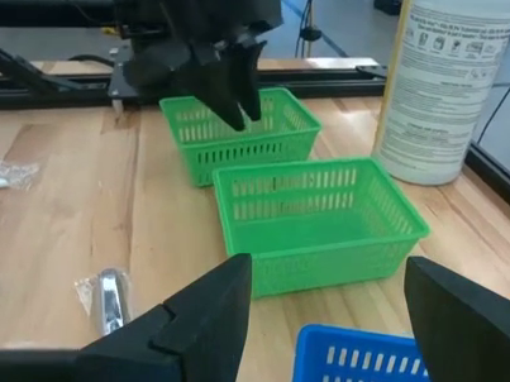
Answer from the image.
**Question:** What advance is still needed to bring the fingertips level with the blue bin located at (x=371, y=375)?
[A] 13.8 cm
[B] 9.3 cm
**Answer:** B

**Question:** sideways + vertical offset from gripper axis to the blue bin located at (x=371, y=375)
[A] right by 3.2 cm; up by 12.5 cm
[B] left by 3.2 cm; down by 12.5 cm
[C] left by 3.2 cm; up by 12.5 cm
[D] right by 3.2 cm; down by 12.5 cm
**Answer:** D

